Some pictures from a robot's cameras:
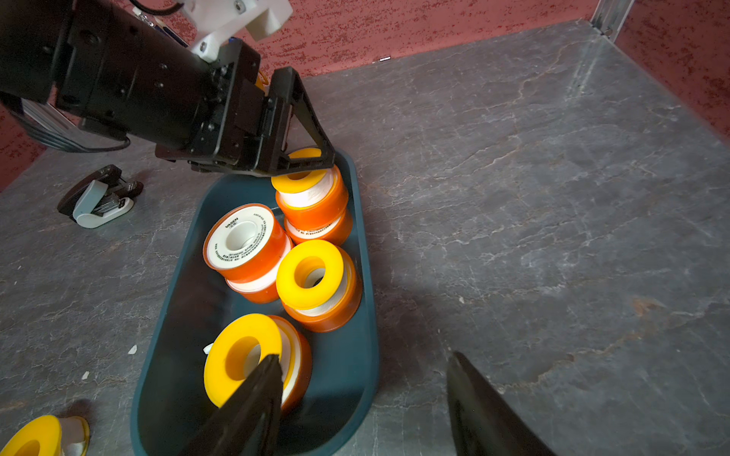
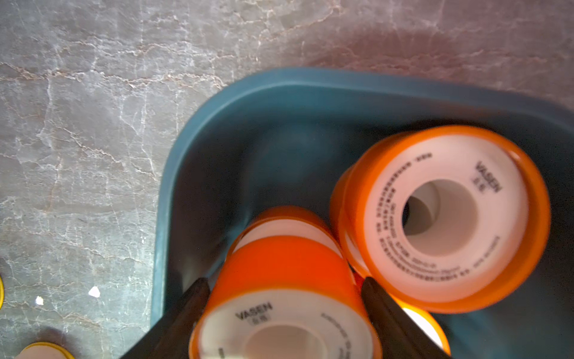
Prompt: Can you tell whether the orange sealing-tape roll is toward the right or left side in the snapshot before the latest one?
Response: Left

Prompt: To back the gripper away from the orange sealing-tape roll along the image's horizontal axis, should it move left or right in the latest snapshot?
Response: Left

